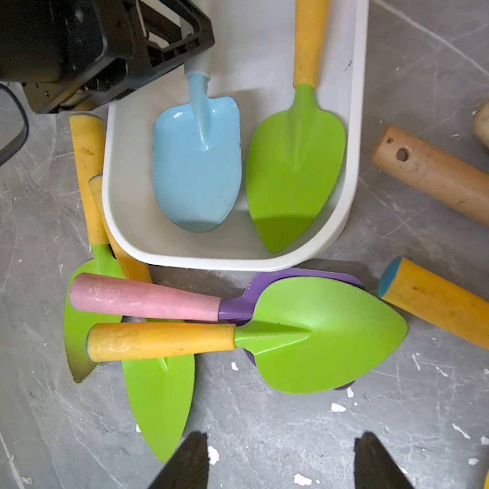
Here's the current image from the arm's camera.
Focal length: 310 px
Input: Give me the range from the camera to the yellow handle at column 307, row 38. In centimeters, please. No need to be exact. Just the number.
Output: 20
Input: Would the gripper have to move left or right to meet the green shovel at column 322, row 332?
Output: right
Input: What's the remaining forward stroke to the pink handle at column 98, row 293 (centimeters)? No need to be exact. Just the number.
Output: 12
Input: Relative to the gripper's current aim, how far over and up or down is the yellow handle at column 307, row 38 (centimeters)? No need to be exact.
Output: right 2, then up 13
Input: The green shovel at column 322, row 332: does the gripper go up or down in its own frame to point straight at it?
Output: down
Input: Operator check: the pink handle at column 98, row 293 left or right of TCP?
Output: left
